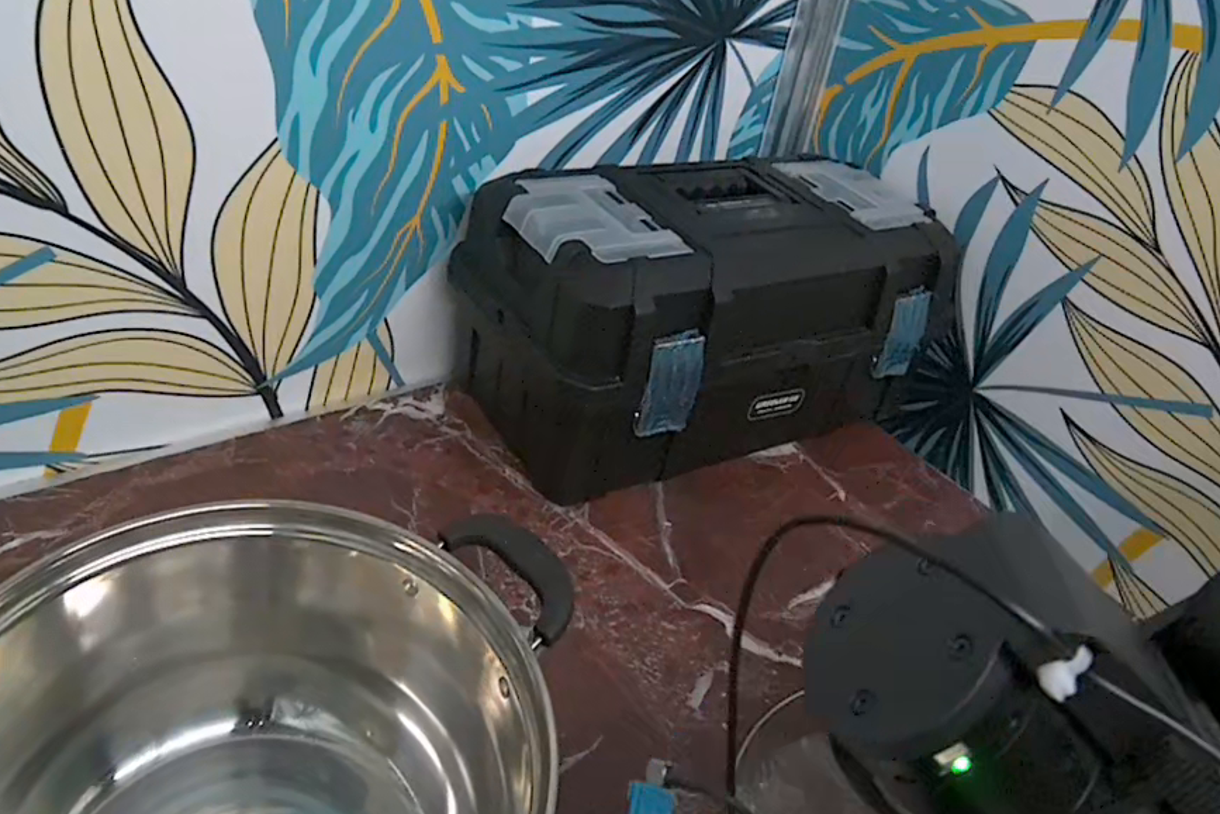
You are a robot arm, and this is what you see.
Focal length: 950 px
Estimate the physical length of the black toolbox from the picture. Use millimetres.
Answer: The longest side of the black toolbox is approximately 425 mm.
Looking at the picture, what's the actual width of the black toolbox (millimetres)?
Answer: The estimated width of the black toolbox is 229 mm.
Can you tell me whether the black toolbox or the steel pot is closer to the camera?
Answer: Comparing how far the black toolbox and the steel pot are from the camera, the nearer is the steel pot.
